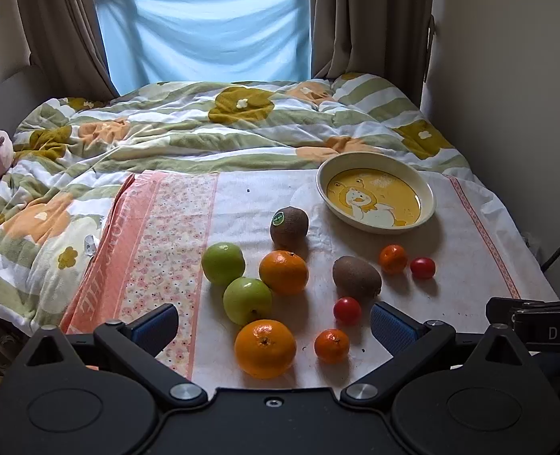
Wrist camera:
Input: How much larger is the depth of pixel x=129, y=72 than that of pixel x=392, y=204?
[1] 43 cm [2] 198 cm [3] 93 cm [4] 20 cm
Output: 3
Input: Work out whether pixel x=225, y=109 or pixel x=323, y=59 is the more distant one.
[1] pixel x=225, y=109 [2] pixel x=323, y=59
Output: 2
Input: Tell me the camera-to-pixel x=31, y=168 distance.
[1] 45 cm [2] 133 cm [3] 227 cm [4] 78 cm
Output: 4
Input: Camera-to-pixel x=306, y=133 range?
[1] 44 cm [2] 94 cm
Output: 2
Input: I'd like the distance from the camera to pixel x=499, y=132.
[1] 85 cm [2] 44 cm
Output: 1
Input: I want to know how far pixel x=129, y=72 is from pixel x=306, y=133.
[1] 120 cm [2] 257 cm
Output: 1
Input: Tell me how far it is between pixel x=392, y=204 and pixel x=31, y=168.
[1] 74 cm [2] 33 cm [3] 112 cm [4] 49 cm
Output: 3
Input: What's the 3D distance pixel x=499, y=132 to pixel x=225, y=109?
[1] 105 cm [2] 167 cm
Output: 1
